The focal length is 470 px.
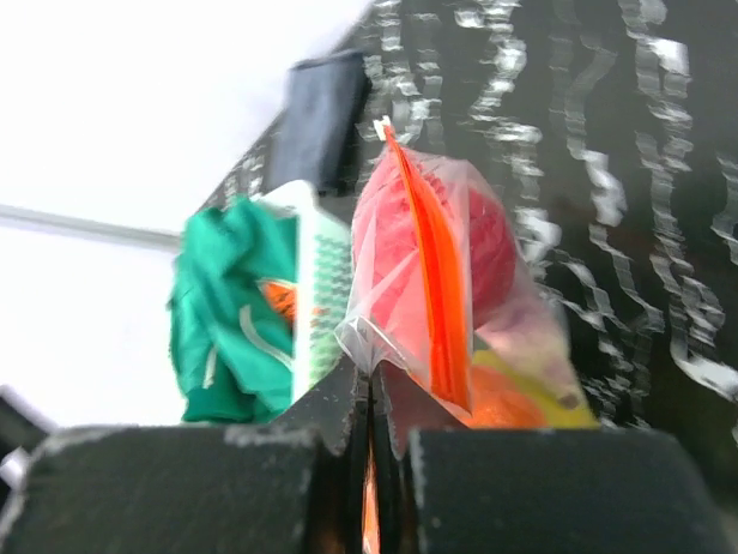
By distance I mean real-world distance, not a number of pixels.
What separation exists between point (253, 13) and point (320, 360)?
0.429 metres

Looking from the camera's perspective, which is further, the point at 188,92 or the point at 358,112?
the point at 188,92

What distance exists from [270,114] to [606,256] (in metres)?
0.582

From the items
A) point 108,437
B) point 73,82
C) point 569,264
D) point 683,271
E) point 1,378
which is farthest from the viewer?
point 1,378

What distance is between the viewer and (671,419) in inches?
9.78

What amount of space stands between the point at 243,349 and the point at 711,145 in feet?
1.255

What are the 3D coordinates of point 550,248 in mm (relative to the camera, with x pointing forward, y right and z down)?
(322, 125, -19)

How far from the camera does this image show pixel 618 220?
0.286m

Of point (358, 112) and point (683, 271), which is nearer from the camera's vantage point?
point (683, 271)

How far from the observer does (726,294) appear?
0.237 meters

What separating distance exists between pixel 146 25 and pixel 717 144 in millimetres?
589

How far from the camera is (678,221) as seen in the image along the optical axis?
25.9cm

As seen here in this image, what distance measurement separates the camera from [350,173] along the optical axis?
53.9cm

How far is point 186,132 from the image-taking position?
0.749m

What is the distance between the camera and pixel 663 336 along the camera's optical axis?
25.8cm

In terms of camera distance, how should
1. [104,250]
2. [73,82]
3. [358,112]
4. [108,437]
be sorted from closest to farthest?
[108,437], [358,112], [73,82], [104,250]

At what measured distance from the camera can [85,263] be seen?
3.143 feet

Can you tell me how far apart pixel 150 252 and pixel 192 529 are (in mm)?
1123

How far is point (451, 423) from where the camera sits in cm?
7.9

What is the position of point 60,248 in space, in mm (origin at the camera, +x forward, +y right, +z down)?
(939, -617, -56)

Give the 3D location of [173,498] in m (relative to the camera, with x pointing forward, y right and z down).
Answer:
(0.031, -0.013, 0.015)

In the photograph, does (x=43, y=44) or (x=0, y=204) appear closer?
(x=43, y=44)

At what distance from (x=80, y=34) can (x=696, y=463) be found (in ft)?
2.342
